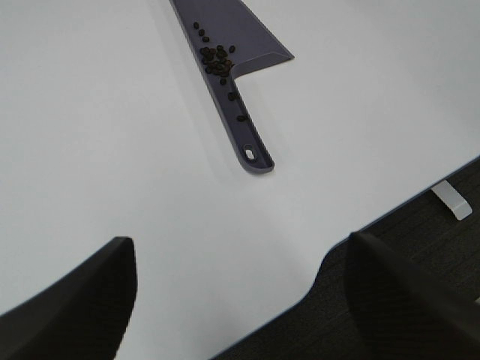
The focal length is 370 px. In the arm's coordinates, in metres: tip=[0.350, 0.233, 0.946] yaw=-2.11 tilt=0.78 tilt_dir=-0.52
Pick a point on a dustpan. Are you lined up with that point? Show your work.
Dustpan: at (247, 41)
Going straight down, the gripper lands at: (236, 304)
Gap right in the image ≈ 0.012 m
Gap up in the image ≈ 0.301 m
Image right, in the arm's axes = (cos(yaw), sin(yaw)) = (cos(-2.11), sin(-2.11)) = (-0.513, -0.858)
Image up, in the arm's axes = (-sin(yaw), cos(yaw)) = (0.858, -0.513)
Move = gap right · image right + gap up · image up = 0.012 · (-0.513, -0.858) + 0.301 · (0.858, -0.513) = (0.252, -0.165) m
Goal = tip + move = (0.350, 0.233) + (0.252, -0.165) = (0.602, 0.068) m
Distance to move = √(0.252² + (-0.165)²) = 0.301 m
Lined up (within 0.02 m)? 0.301 ≥ 0.02, so no
